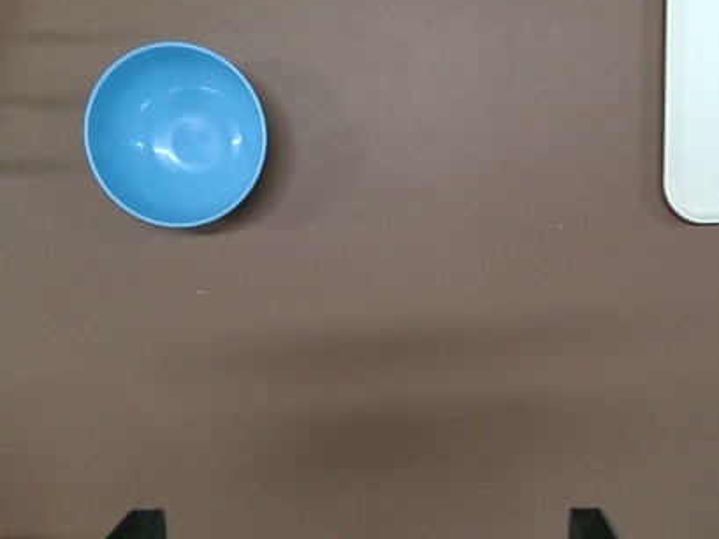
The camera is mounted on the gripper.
- camera range to the spot at (595, 371): 22 inches
- the spot at (470, 79) distance to camera: 21 inches
- camera range to the spot at (255, 364): 23 inches
- the spot at (498, 69) ↔ the spot at (470, 79) distance: 1 inch
- distance from camera to the spot at (498, 69): 21 inches
- the spot at (496, 93) ↔ the spot at (595, 371) distance: 10 inches
- the spot at (617, 253) camera depth: 22 inches
